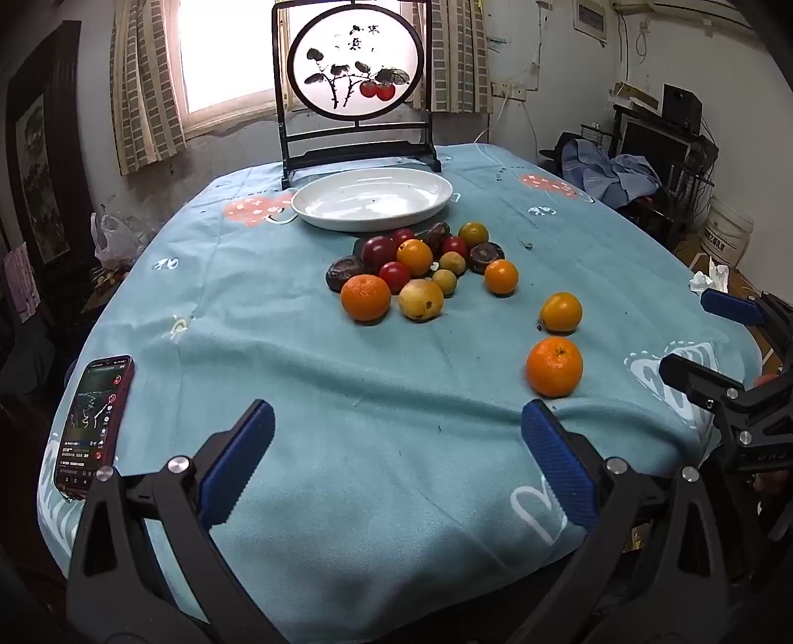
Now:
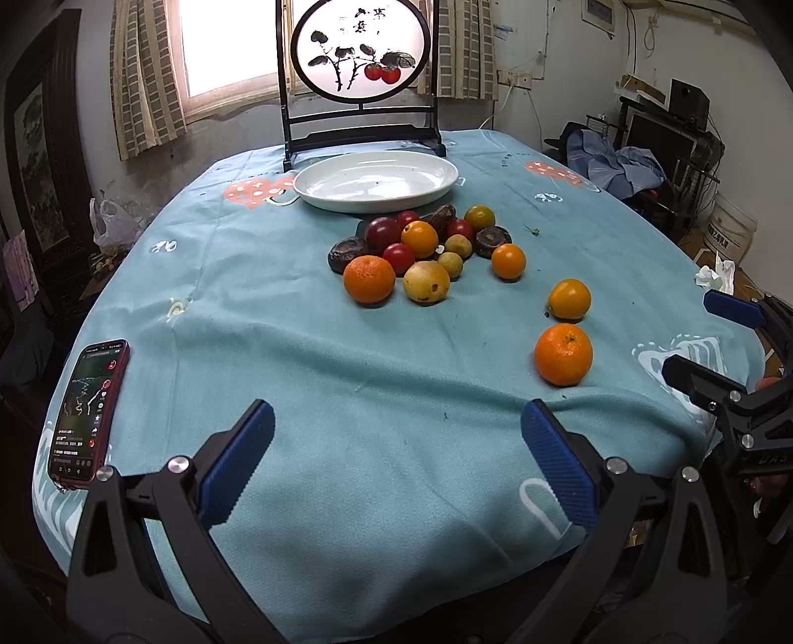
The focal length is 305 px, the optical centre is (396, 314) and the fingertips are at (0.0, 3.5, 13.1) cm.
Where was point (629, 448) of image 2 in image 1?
[621, 455]
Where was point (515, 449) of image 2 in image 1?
[507, 457]
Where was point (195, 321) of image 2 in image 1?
[198, 338]
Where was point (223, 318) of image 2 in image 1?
[225, 336]
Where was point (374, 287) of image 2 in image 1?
[371, 306]
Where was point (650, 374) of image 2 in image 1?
[642, 382]
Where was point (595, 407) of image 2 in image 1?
[586, 417]
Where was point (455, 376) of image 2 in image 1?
[449, 390]
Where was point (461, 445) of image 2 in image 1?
[455, 455]
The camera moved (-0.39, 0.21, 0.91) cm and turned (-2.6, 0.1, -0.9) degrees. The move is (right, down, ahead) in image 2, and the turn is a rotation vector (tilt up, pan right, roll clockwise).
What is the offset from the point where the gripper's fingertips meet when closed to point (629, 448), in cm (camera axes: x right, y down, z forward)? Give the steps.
Match in image 1: (621, 455)
Lens distortion: too large to triangulate
Depth ~ 14.3 cm
Right of the camera ~ 15.4 cm
Down from the camera ~ 8.8 cm
Offset = (right, down, depth) - fingertips = (15.4, 8.8, 14.3) - (0.0, 3.5, 13.1) = (15.4, 5.3, 1.2) cm
Between the fingers? no
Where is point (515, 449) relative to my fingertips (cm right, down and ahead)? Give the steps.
Match in image 1: (507, 457)
Lens distortion: large, but it mostly cancels out here
Corrected for the turn = (507, 457) rotated by (2.6, -0.1, 0.9) degrees = (502, 442)
Disparity in x = 502 - 515 = -13 px
Pixels from centre = 502 - 396 = 106 px
Depth = (focal length * move right - pixels from centre * move ahead) / disparity = (305 * (-0.39) - 106 * 0.91) / (-13) = (-118.95 - 96.46) / (-13) = -215.41 / (-13) = 16.6 cm
Right of the camera ~ 7.4 cm
Down from the camera ~ 8.4 cm
Offset = (right, down, depth) - fingertips = (7.4, 8.4, 16.6) - (0.0, 3.5, 13.1) = (7.4, 4.9, 3.5) cm
Between the fingers? no
